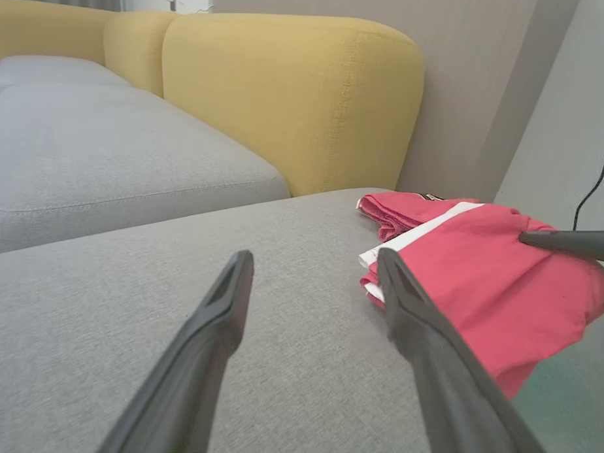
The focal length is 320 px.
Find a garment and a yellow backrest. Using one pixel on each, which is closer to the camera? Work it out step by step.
Garment: at (520, 295), depth ≈ 24.7 cm
Yellow backrest: at (302, 84), depth ≈ 72.3 cm
Comparison: 24.7 < 72.3
Answer: garment
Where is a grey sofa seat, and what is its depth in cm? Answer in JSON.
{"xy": [35, 327], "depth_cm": 22.6}
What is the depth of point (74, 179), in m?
0.519
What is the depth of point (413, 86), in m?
0.761
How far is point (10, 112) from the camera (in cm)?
80.5
